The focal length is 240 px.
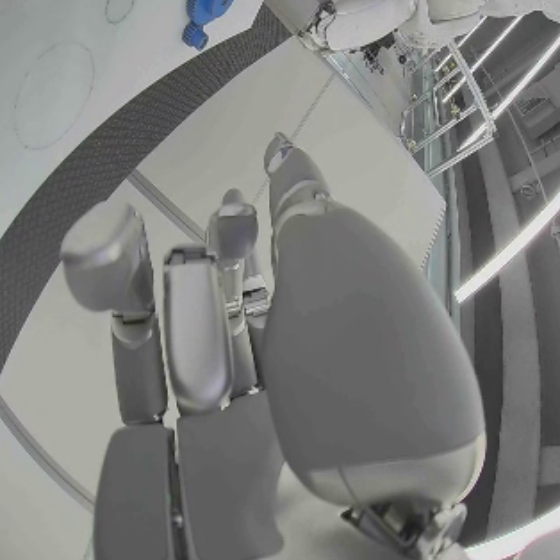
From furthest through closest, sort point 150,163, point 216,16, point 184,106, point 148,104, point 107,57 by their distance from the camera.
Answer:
1. point 150,163
2. point 184,106
3. point 148,104
4. point 216,16
5. point 107,57

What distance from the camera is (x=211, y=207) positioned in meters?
1.015

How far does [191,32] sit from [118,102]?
0.279 feet

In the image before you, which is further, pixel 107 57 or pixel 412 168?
pixel 412 168

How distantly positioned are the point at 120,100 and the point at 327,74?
1181mm

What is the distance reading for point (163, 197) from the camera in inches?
37.44

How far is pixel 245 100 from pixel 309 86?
0.332 meters

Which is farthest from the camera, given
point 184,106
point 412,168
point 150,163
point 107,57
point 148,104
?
point 412,168

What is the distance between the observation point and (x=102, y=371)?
691 millimetres

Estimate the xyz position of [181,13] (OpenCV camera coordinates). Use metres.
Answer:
(-0.091, -0.178, 0.144)

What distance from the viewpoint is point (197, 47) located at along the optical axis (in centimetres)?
17.8

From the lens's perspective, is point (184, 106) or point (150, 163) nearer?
point (184, 106)

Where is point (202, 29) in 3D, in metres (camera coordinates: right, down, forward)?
(-0.080, -0.188, 0.172)

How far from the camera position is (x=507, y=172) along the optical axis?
1.840 m

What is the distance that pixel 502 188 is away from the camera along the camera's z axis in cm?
191.4

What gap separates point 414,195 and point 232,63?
49.09 inches

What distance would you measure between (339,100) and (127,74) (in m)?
1.144

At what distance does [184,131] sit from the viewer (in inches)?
36.37

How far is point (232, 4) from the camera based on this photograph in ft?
0.640

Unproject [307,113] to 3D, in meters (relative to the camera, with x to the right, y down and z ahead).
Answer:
(0.126, -0.637, 1.026)

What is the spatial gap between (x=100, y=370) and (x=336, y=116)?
1316mm

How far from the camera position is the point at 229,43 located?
0.270 m

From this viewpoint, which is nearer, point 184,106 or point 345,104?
point 184,106
